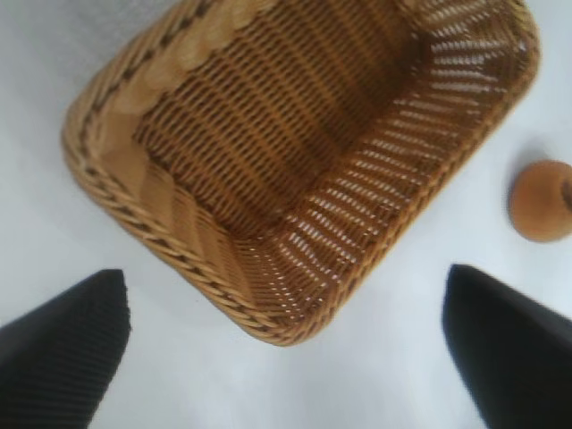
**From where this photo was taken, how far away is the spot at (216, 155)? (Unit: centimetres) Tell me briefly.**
Looks like 32.3 centimetres.

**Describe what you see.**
I see an empty brown woven basket on a pale surface, with a rounded orange-brown object to its right and two dark gripper fingers at the bottom corners.

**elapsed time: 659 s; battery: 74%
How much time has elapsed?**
659 seconds have elapsed.

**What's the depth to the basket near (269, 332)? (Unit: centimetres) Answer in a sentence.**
It's roughly 27.1 centimetres from the lens.

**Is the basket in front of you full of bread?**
No, the basket is empty.

